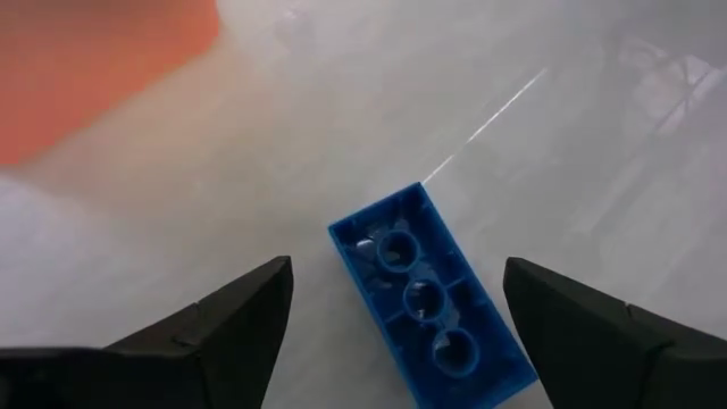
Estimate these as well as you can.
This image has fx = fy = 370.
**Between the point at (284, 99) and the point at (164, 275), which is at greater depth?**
The point at (284, 99) is more distant.

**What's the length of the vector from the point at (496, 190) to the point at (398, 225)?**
Roughly 4.8cm.

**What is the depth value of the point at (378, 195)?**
13.9cm, roughly.

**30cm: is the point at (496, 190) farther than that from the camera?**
no

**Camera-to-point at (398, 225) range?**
The point at (398, 225) sits about 11.6cm away.

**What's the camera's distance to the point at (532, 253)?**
Estimated at 13.3cm.

